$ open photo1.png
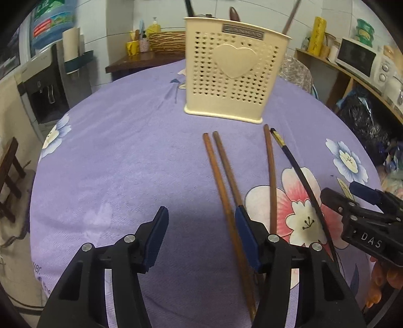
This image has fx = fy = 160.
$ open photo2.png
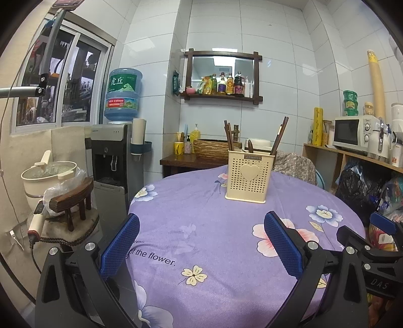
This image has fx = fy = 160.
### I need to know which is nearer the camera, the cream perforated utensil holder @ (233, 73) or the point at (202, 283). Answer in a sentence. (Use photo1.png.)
Comparing the cream perforated utensil holder @ (233, 73) and the point at (202, 283), the smaller distance from the camera belongs to the point at (202, 283).

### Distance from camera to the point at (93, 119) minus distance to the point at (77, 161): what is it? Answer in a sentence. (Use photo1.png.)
The point at (93, 119) sits deeper in the scene than the point at (77, 161), by 5.9 centimetres.

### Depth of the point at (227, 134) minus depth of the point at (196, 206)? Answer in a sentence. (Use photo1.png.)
Along the optical axis, the point at (227, 134) is offset behind the point at (196, 206) by 7.0 centimetres.

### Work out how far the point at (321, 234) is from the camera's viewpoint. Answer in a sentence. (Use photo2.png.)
The depth of the point at (321, 234) is 27.1 centimetres.

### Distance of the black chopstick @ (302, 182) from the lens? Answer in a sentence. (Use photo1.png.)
The camera's distance to the black chopstick @ (302, 182) comes out to 16.7 centimetres.

